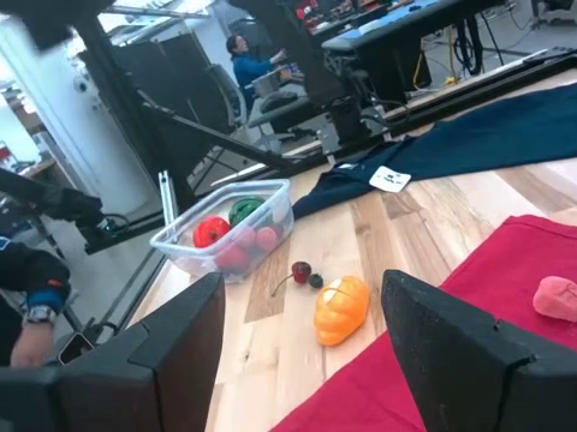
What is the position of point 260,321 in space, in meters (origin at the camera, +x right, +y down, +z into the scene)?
(-0.029, 0.107, 0.400)

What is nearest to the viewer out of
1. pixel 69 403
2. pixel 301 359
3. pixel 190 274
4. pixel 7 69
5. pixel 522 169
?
pixel 69 403

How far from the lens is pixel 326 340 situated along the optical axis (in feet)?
1.073

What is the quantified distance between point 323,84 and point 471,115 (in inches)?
9.29

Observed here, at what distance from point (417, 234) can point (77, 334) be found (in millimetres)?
388

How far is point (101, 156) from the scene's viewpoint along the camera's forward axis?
356.3 cm

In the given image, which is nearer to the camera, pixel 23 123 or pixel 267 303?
pixel 267 303

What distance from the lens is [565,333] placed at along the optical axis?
256mm

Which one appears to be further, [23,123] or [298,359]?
[23,123]

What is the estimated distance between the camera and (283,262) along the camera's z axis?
48.9 centimetres

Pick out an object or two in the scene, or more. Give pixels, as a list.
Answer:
- dark berry (316, 282)

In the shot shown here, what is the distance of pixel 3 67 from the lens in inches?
129.50

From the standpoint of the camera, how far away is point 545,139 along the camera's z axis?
0.485 meters

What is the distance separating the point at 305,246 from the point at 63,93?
145.83 inches

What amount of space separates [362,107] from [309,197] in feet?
0.779

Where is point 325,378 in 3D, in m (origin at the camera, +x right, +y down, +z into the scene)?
(0.028, 0.126, 0.304)

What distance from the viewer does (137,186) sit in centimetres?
374.1

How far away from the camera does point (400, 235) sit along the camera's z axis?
0.434 metres
